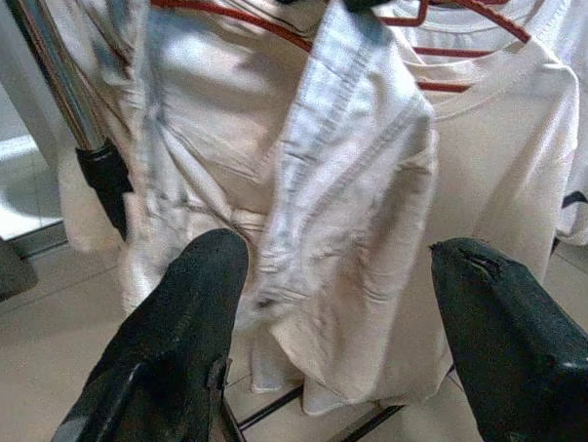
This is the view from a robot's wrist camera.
how far away is the spot at pixel x=142, y=177 from the camera in this shot
(in cm)
29.6
Work out how far the spot at pixel x=441, y=70 is from the camera's viewpoint. (in cm)
38.1
Depth reading at the spot at pixel x=490, y=226 (cm)?
47.9
Which has the larger depth value, the spot at pixel x=75, y=148 or the spot at pixel x=372, y=265?
spot at pixel x=372, y=265
